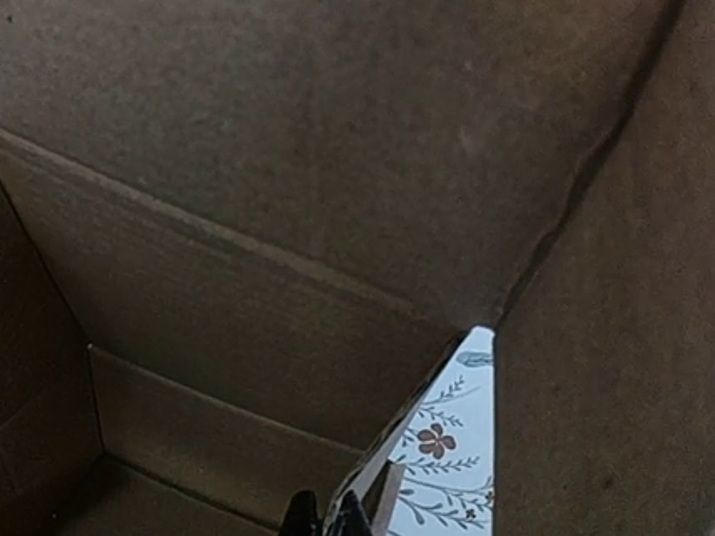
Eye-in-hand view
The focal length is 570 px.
(1) Range to point (9, 64)? No need to be exact. Tell me briefly.
Solution: From where the picture was taken, point (9, 64) is about 7 cm away.
(2) Give me the range from the camera to point (136, 9). No need to be exact. Tell me briefly.
Solution: The distance from the camera to point (136, 9) is 6 cm.
(3) how about point (296, 116), is it farther than 10 cm from the camera
Reply YES or NO.
Solution: NO
